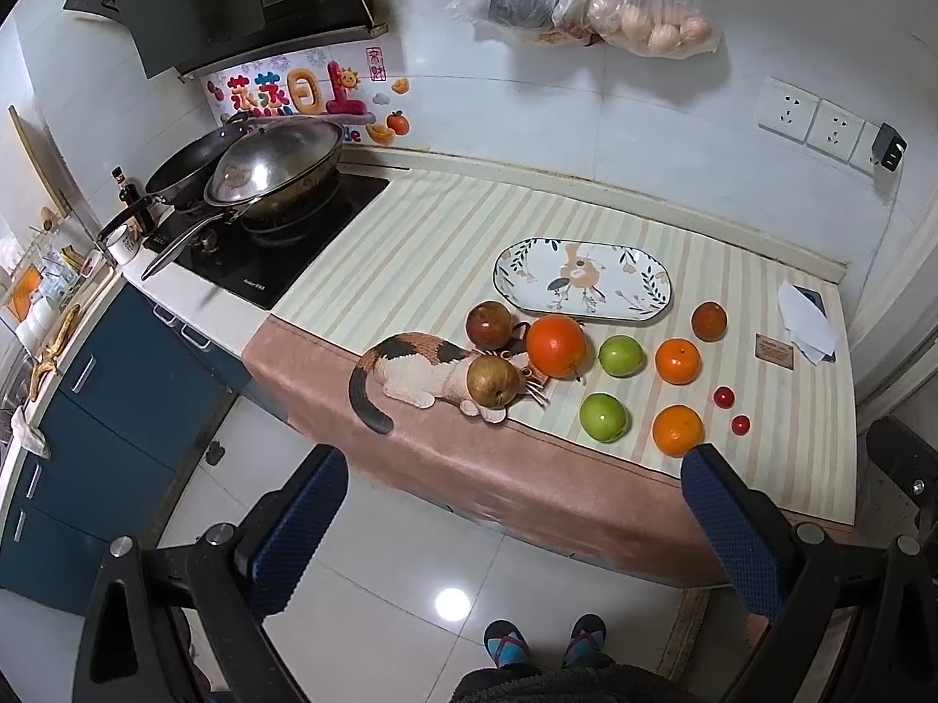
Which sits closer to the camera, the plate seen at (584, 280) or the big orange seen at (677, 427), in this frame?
The big orange, it seems.
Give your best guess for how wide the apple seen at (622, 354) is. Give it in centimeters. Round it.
I'd estimate 6 cm.
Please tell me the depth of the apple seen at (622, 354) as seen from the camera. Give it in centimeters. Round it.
Roughly 51 cm.
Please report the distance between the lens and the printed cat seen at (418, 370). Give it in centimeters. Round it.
It's about 55 cm away.
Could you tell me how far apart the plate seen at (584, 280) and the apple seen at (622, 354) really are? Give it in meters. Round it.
0.17 m or so.
